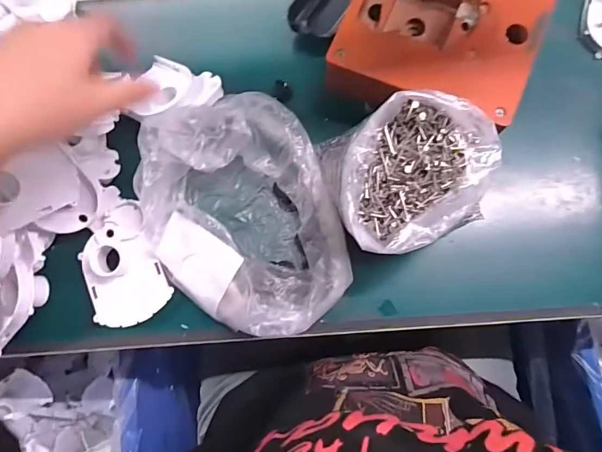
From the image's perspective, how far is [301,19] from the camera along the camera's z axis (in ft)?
1.338

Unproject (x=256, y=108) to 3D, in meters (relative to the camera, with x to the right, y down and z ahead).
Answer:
(-0.038, -0.099, 0.353)

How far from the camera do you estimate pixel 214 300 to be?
353 mm

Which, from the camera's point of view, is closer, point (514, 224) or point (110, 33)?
point (110, 33)

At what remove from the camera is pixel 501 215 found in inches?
14.74

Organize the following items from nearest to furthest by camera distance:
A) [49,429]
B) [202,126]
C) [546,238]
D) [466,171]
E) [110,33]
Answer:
[110,33], [466,171], [202,126], [546,238], [49,429]

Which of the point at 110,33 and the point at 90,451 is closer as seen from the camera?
the point at 110,33

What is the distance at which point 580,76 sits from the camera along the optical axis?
0.395 meters

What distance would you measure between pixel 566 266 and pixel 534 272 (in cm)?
2.7

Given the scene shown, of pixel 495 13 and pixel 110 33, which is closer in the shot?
pixel 110 33

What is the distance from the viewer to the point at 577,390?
49.9cm

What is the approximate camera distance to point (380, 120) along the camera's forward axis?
0.926ft

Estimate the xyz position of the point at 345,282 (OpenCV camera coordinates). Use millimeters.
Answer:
(37, 47, 351)

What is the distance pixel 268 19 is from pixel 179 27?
0.090 meters

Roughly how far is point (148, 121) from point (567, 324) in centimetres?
51.2

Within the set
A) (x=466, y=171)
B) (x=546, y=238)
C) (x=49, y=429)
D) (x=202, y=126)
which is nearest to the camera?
(x=466, y=171)

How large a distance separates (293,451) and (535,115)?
0.355 metres

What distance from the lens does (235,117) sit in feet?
1.133

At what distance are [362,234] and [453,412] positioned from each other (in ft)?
0.412

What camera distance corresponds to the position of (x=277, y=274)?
354 mm

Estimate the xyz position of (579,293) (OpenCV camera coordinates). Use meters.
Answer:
(0.243, 0.059, 0.367)

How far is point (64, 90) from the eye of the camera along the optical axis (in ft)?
0.781

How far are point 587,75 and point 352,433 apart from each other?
386 mm
